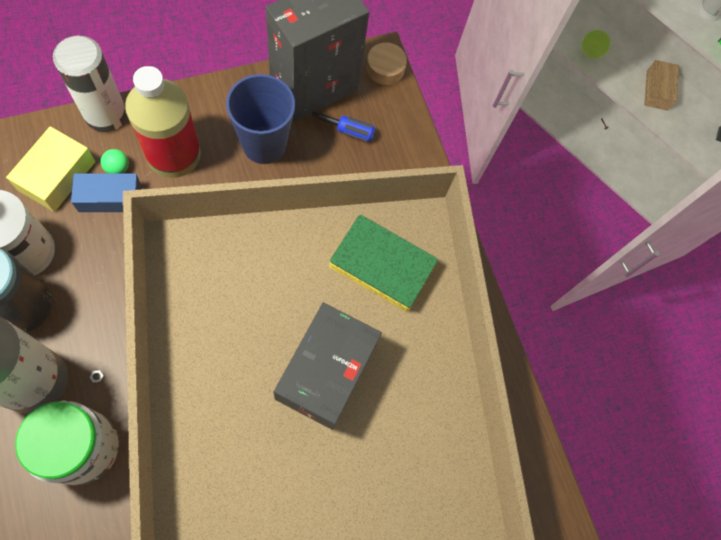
1. How far is the spot at pixel (315, 421) from where the picture was taken?
81.2 cm
2. From this vantage point, how far off is the ball at (114, 162)?
86.5 cm
3. camera-to-cylinder at (386, 63) minus camera-to-spot at pixel (457, 484)?
15.3 cm
4. Of the two, the box at (50, 168) and the spot at pixel (493, 253), which is closest to the camera?
the box at (50, 168)
5. Which is nearer in depth, the spot at pixel (145, 38) or the bottle at (163, 123)?
the bottle at (163, 123)
